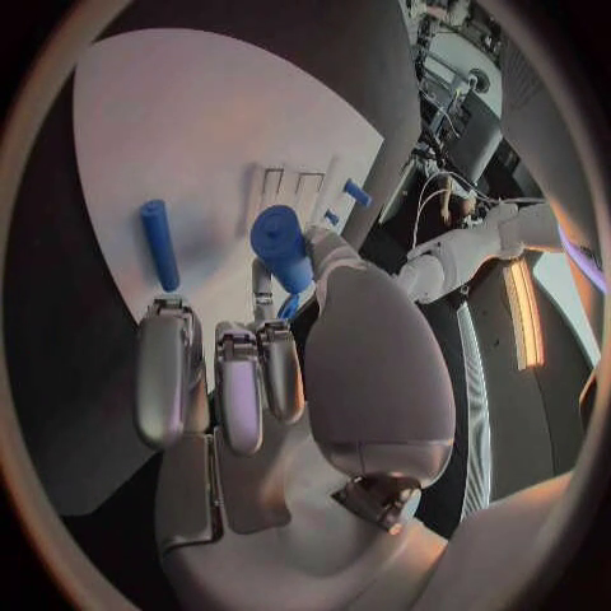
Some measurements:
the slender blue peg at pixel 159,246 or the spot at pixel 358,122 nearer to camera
The slender blue peg at pixel 159,246, I think.
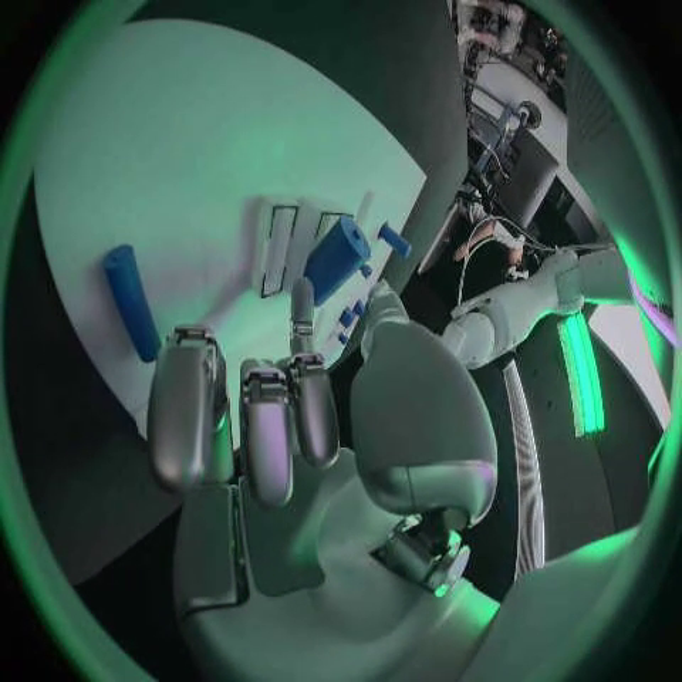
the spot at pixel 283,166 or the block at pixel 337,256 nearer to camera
The spot at pixel 283,166, I think.
